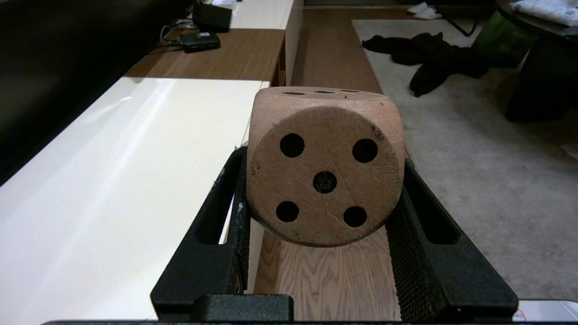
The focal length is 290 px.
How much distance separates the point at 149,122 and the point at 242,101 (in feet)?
0.601

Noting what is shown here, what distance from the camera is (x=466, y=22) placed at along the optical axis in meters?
2.153

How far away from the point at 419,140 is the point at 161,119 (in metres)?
0.963

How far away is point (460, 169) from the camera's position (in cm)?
103.0

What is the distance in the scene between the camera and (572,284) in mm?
726

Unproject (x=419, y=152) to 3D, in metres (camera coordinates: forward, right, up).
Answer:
(1.102, 0.511, 0.061)

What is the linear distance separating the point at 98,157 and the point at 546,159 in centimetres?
138.0

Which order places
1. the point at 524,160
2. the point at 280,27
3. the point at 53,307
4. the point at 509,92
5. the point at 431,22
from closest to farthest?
the point at 53,307, the point at 280,27, the point at 524,160, the point at 509,92, the point at 431,22

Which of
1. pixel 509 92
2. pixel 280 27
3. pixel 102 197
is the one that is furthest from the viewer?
pixel 509 92

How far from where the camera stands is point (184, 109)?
1.947ft

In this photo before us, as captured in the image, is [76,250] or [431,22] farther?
[431,22]

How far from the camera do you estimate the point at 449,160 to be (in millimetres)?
1067

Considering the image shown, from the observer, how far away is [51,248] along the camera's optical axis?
38.3 centimetres

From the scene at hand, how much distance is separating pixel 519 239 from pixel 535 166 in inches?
14.51

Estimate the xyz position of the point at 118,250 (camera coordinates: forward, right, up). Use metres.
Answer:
(0.375, -0.207, -0.103)

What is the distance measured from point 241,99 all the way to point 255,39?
0.323 meters

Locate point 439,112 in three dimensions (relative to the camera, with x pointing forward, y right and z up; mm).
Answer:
(1296, 688, 250)

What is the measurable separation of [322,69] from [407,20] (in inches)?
41.95

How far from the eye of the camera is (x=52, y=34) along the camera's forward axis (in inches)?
23.71

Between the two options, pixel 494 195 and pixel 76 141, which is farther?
pixel 494 195

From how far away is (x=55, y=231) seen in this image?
0.402 meters

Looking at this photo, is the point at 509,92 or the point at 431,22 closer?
the point at 509,92

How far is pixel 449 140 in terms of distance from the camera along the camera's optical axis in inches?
45.08
